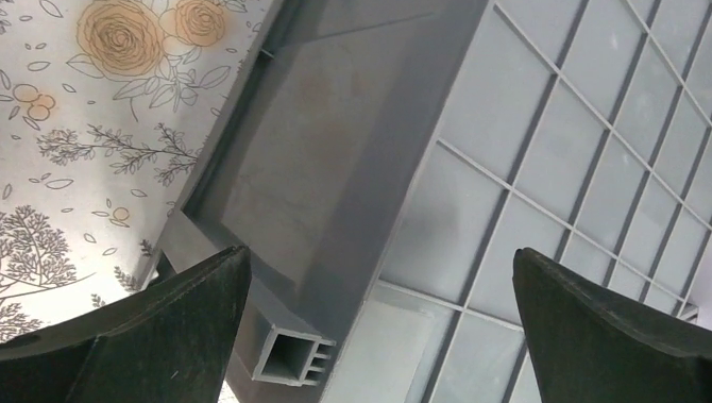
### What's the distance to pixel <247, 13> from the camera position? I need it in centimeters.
About 27.0cm from the camera.

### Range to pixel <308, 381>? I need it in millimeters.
Estimated at 144mm.

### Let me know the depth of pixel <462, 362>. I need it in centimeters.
About 18.1cm.

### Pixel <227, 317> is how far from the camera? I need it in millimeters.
About 130mm.

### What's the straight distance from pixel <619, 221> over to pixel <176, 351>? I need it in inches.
Approximately 8.3in.

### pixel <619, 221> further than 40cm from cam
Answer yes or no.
No.

